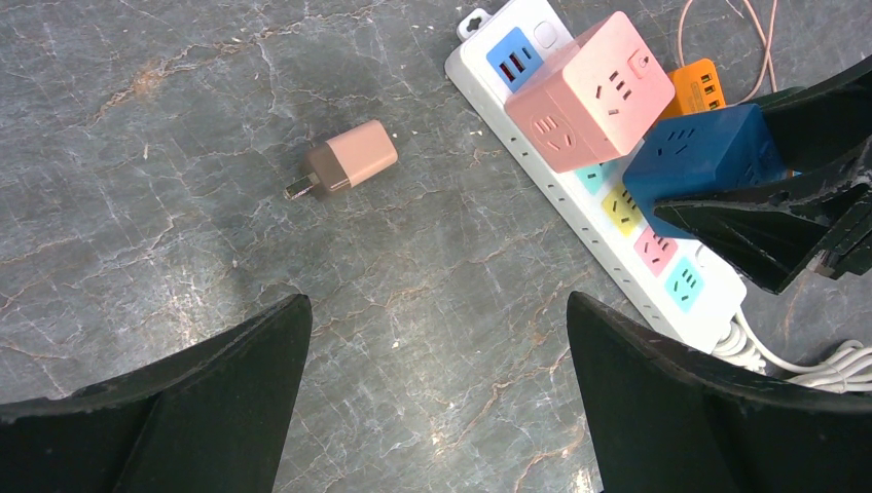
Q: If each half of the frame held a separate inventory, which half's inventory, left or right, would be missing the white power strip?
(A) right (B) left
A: B
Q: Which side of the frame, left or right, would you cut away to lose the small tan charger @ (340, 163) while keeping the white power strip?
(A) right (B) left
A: B
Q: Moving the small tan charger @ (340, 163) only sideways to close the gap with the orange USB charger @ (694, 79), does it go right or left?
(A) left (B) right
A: B
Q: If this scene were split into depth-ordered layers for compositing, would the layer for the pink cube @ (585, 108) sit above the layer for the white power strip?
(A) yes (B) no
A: A
